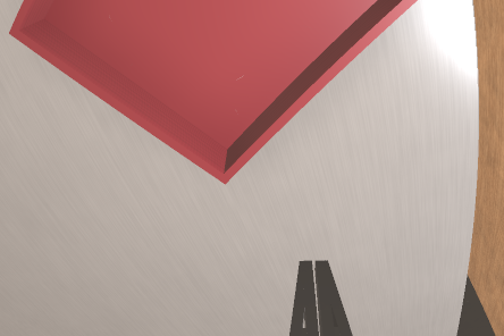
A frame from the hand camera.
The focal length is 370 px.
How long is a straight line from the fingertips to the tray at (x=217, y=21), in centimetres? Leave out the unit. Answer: 14.9
